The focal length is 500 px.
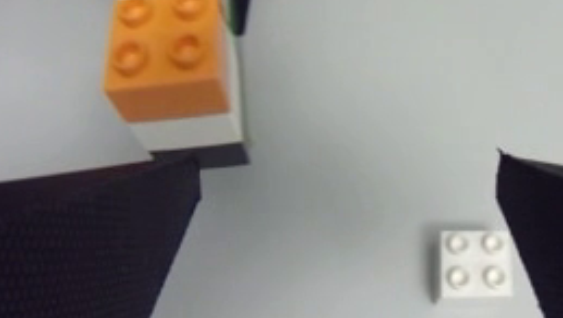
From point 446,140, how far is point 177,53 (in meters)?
0.176

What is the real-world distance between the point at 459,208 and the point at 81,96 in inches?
9.05

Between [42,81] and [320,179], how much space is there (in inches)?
7.74

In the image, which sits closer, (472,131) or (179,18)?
(179,18)

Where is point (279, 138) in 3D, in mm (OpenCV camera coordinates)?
(-1, -11, 267)

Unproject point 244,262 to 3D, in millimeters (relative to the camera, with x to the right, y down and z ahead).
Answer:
(-18, 50, 236)

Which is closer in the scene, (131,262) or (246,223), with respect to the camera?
(131,262)

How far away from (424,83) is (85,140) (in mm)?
202

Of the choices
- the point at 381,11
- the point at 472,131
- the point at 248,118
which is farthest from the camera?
the point at 381,11

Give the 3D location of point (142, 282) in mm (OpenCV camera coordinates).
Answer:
(-25, 23, 86)

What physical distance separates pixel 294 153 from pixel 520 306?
0.453ft

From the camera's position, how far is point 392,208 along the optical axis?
0.241m

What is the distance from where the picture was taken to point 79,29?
1.063 ft

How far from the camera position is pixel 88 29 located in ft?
1.060

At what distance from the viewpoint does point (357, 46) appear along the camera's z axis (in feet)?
0.956

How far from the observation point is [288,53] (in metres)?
0.295

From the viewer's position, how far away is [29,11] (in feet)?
1.116

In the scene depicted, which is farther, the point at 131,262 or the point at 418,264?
the point at 418,264

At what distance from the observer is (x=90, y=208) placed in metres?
0.071

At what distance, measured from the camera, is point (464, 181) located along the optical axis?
0.794 feet

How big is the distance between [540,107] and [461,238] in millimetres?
106

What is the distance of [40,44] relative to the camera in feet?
1.054

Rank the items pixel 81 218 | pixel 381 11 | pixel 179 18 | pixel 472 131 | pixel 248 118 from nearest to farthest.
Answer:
pixel 81 218
pixel 179 18
pixel 472 131
pixel 248 118
pixel 381 11
